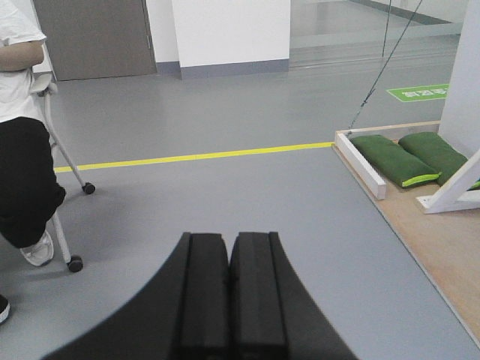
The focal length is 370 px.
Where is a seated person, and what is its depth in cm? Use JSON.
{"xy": [22, 151], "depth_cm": 108.6}
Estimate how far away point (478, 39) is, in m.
1.635
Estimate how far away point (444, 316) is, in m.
1.102
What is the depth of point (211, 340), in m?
0.084
